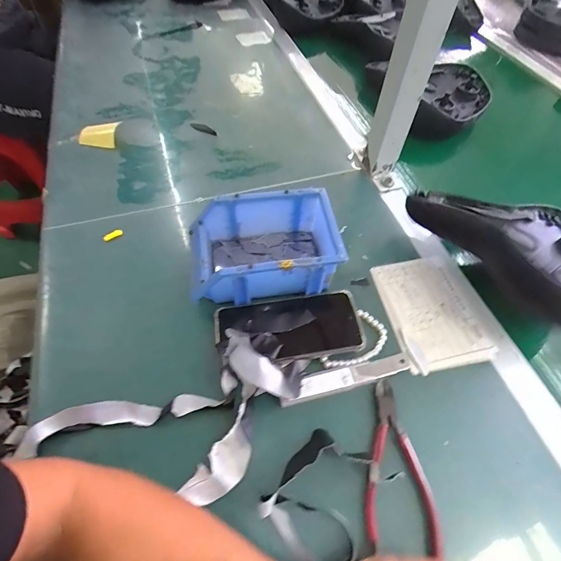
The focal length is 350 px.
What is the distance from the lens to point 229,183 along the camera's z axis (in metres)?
0.57

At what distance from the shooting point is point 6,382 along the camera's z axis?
79.4 centimetres

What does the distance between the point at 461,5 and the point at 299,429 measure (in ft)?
3.91

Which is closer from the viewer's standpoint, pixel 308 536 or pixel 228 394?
pixel 308 536

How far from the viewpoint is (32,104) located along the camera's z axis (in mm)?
1070

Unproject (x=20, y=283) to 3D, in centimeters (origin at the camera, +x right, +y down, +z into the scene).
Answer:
(-65.3, 0.8, 86.7)

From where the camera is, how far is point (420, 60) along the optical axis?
1.433ft

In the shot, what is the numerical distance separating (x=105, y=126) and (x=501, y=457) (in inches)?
29.83

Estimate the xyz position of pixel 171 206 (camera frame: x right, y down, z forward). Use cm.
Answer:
(-16.6, -11.4, 52.9)

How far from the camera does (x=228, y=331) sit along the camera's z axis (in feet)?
1.27

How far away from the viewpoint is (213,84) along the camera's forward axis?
893 mm

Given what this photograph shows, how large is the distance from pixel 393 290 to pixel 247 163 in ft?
1.07

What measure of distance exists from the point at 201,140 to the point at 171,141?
5.8 centimetres

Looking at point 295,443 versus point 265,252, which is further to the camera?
point 265,252

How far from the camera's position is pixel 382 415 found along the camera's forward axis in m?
0.35

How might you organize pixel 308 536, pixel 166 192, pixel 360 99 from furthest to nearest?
pixel 360 99
pixel 166 192
pixel 308 536

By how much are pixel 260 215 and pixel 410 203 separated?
0.21m

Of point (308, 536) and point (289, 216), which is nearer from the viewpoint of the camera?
point (308, 536)

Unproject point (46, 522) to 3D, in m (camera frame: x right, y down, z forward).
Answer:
(-0.159, 0.164, 0.234)

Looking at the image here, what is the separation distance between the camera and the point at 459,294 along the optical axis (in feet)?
1.49

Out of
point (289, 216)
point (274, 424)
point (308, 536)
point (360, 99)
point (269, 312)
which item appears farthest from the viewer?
point (360, 99)

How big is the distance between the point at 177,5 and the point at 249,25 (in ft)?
0.82

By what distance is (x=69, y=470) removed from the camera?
0.873 feet
